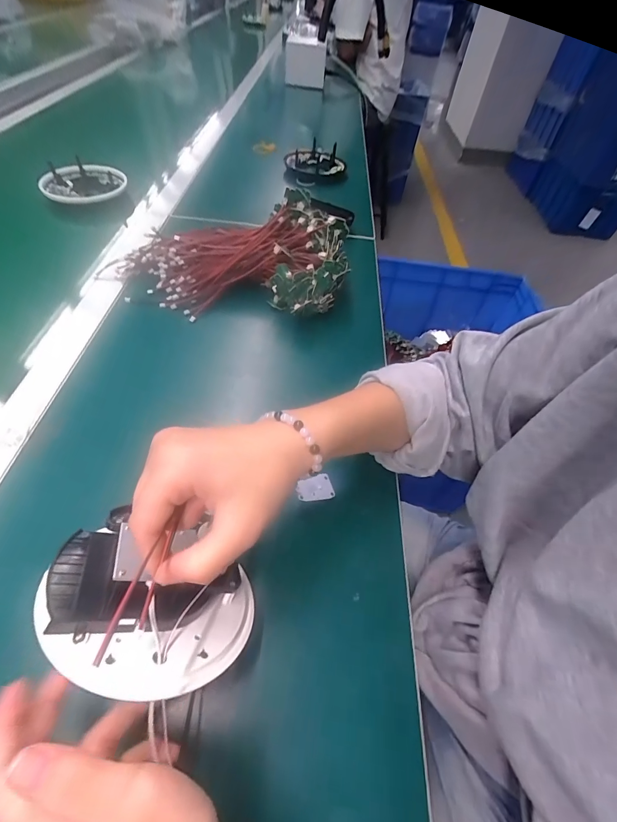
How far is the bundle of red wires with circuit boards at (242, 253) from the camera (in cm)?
48.5
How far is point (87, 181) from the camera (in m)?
0.601
